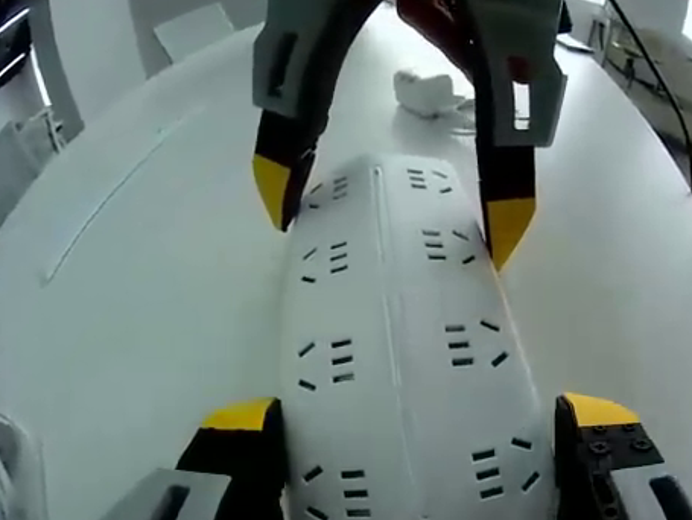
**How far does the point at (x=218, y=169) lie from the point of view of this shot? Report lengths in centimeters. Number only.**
26.2

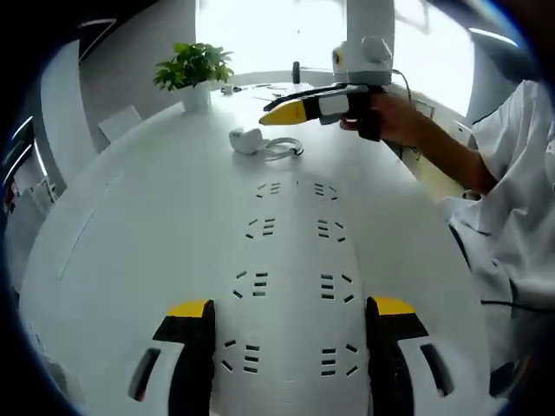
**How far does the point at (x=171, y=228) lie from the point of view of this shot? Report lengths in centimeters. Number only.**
17.7

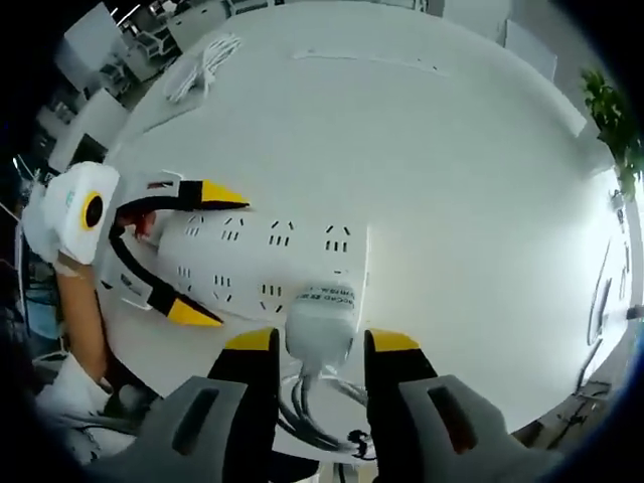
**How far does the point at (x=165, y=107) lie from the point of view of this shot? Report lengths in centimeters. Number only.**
28.5

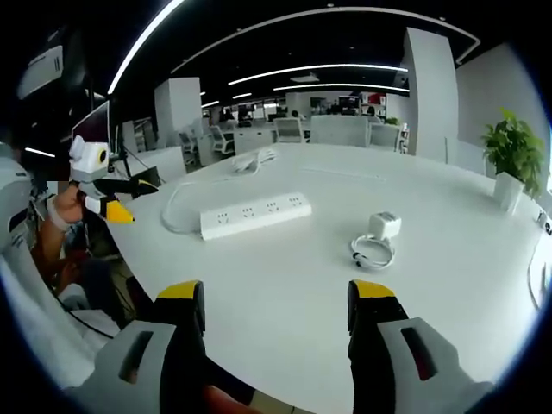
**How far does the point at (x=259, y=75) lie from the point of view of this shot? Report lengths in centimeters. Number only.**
413.0

